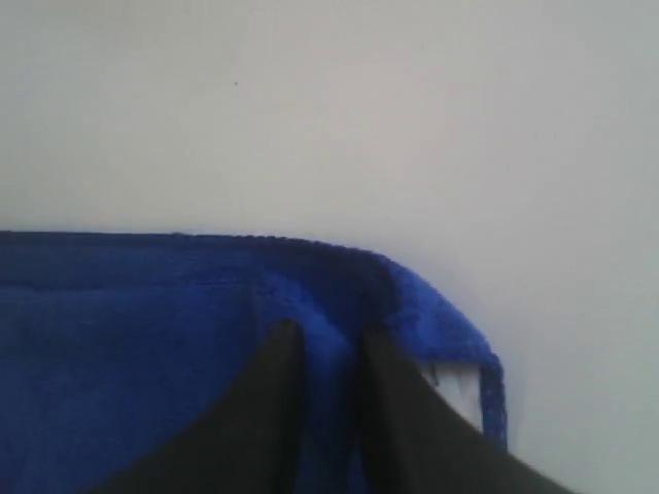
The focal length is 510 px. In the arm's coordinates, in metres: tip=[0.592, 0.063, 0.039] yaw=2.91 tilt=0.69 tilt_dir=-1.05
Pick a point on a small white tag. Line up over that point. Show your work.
Small white tag: pixel (458, 391)
Going straight down, the gripper lands at: (383, 347)
Error right in the picture ≈ 0.025 m
Error up in the picture ≈ -0.009 m
Picture right, in the arm's axes = (cos(yaw), sin(yaw)) = (cos(2.91), sin(2.91)) = (-0.973, 0.230)
Picture up, in the arm's axes = (-sin(yaw), cos(yaw)) = (-0.230, -0.973)
Move = error right × picture right + error up × picture up = 0.025 × (-0.973, 0.230) + (-0.009) × (-0.230, -0.973) = (-0.022, 0.015) m
Goal = tip + move = (0.592, 0.063) + (-0.022, 0.015) = (0.570, 0.078) m
Length of the move = √((-0.022)² + 0.015²) = 0.027 m
Lined up to begin with (within 0.02 m)? 0.027 ≥ 0.02, so no
